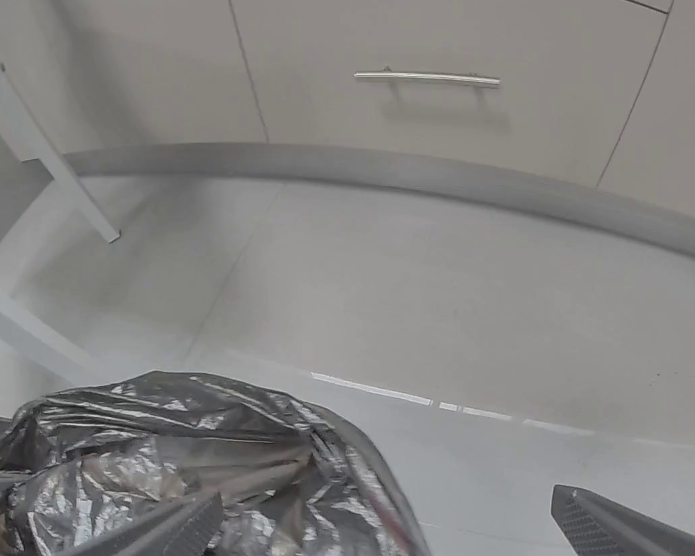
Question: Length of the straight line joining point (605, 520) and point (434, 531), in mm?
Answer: Around 289 mm, point to point.

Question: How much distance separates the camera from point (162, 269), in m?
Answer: Depth: 0.535 m.

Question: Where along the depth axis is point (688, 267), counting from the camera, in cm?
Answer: Its depth is about 41.7 cm.

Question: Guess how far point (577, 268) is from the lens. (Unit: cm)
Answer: Point (577, 268) sits about 44.1 cm away.

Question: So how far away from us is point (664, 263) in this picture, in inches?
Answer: Point (664, 263) sits about 16.8 in away.

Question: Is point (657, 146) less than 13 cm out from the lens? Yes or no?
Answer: no

